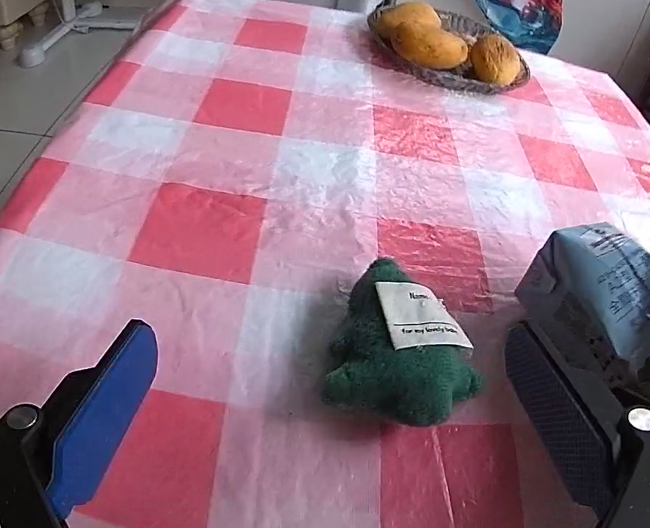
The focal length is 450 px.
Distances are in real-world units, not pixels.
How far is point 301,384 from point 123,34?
1.41m

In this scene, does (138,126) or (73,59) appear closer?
(138,126)

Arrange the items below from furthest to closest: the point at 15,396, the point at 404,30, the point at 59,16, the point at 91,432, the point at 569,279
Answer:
the point at 59,16 → the point at 404,30 → the point at 569,279 → the point at 15,396 → the point at 91,432

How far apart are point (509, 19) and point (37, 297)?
48.52 inches

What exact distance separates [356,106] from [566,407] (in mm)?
254

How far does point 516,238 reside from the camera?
23.5 centimetres

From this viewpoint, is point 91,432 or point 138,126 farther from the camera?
point 138,126

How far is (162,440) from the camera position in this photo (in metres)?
0.14

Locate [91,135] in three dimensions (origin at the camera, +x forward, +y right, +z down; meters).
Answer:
(0.230, -0.138, -0.071)

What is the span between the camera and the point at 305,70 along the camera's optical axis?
1.024 feet

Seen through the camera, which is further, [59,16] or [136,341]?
[59,16]

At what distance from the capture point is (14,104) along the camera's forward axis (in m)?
0.90

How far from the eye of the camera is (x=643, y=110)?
45.42 inches

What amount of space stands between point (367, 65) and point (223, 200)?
18.8 centimetres

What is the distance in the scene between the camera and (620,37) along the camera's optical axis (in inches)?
41.09

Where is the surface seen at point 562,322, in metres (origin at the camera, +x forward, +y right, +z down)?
(0.166, 0.097, 0.027)

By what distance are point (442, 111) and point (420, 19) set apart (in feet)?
0.34

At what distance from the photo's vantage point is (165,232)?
0.657 ft

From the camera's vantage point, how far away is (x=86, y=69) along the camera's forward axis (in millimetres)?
1031

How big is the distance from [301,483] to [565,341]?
117mm

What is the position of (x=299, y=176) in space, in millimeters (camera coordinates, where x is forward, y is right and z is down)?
(239, -14, -47)

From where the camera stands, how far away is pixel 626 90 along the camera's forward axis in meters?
1.18

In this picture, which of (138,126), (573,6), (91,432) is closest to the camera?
(91,432)
